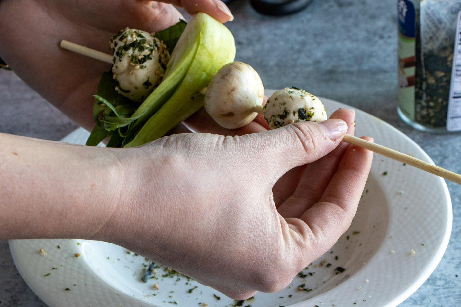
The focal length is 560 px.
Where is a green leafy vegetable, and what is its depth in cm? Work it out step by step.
Pixel: (174, 87)
Endpoints: (86, 144), (228, 29)
Span in pixels = √((228 - 86)² + (144 - 29)²) = 183 px
Real span ≈ 10.5 cm
Distance from the camera = focal length · real span / span in pixels = 560 · 10.5 / 183 = 32.1 cm
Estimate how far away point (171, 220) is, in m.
0.25
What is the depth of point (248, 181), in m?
0.26
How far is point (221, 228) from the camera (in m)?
0.25
